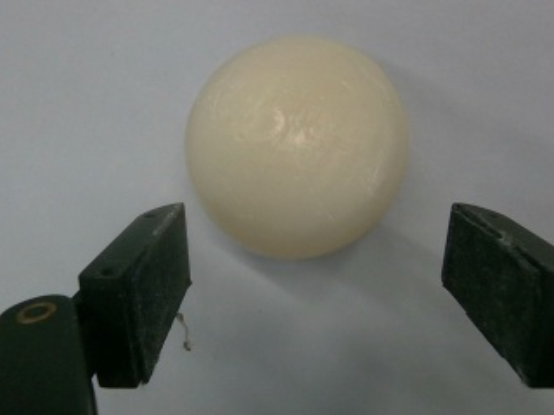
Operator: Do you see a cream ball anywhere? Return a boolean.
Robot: True
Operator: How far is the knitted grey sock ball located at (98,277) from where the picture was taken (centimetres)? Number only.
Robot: Can't see any knitted grey sock ball.
